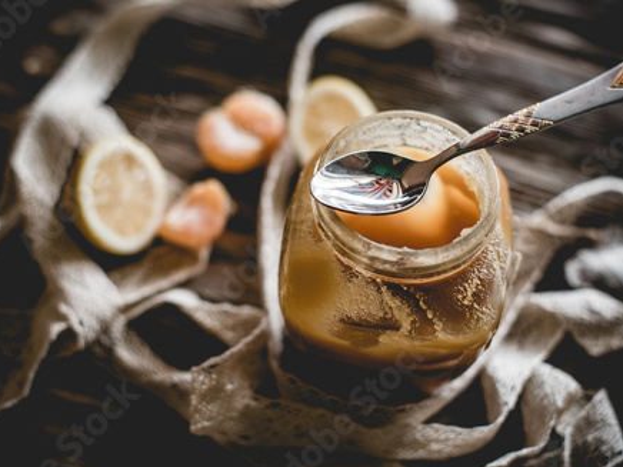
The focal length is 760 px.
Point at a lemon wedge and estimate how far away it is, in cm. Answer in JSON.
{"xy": [119, 194], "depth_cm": 38.8}
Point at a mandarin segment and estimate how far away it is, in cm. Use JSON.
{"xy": [240, 132], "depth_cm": 40.4}
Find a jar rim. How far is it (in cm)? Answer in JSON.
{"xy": [402, 254], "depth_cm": 25.8}
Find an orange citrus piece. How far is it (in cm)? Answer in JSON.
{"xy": [197, 214], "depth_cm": 38.6}
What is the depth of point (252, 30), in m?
0.434
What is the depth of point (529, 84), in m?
0.425
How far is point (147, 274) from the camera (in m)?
0.388
